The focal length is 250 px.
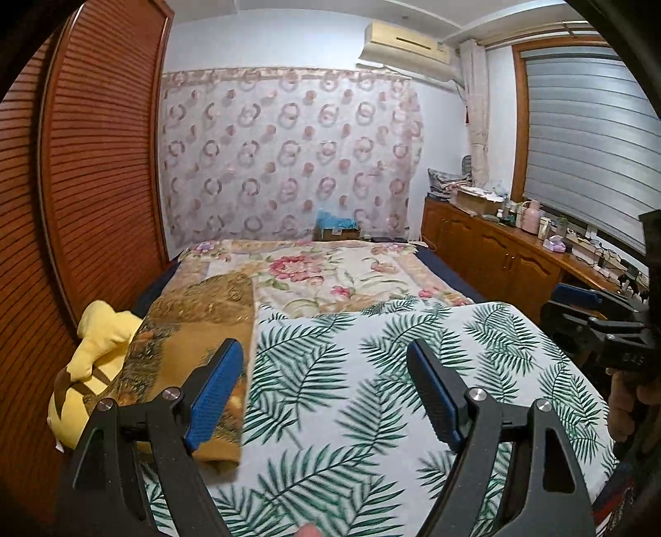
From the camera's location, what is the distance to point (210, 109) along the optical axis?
1.520 meters

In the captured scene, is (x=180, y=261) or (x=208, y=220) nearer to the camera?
(x=180, y=261)

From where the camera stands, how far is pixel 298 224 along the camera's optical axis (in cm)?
208.2

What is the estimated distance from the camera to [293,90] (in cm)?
159.1

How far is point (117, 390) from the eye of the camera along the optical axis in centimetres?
19.7

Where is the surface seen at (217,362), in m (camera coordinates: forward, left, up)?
(0.091, 0.042, -0.033)

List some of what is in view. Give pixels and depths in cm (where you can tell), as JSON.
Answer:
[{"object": "folded golden-brown garment", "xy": [194, 330], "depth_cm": 28.0}, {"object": "yellow plush toy", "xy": [93, 358]}, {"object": "bed", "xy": [371, 371], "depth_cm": 31.3}]

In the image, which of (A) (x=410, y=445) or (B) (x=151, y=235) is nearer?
(A) (x=410, y=445)

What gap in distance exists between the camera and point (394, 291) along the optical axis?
41.23 inches

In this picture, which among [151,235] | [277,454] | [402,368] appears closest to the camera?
[277,454]

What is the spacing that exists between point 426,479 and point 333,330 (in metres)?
0.254

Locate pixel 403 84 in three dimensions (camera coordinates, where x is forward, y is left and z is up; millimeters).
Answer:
(1664, -686, 1679)

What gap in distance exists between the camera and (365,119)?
5.861ft

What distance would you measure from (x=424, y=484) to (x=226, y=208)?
208.2 centimetres

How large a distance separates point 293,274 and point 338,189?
1167mm

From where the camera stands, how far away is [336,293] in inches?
39.35

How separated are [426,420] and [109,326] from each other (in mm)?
572

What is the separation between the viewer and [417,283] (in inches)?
44.20
